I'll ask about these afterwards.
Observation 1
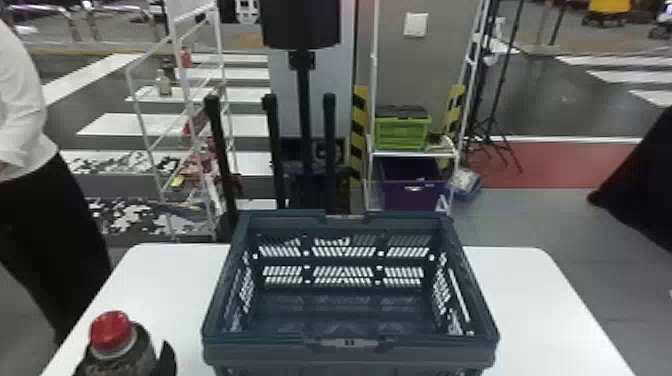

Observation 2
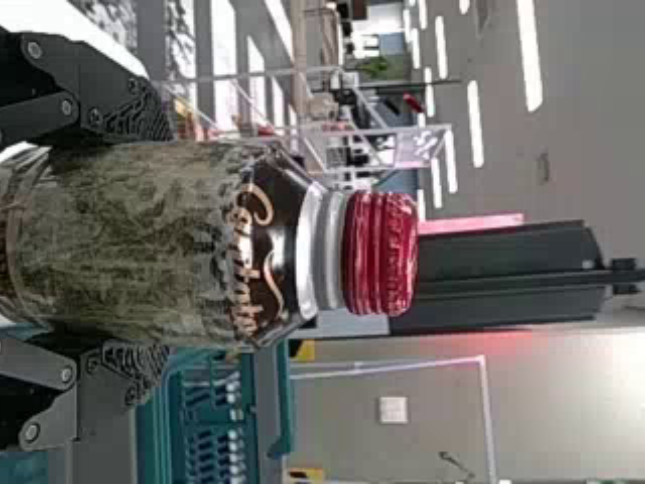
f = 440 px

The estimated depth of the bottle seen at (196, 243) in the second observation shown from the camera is 12 centimetres.
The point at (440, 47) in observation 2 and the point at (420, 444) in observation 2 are 577 centimetres apart.
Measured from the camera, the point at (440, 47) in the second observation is 627 centimetres away.
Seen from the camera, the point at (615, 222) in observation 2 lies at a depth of 281 centimetres.
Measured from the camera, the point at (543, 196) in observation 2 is 386 centimetres away.
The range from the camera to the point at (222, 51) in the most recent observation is 372 centimetres.
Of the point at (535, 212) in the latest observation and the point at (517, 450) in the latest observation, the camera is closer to the point at (517, 450) in the latest observation.
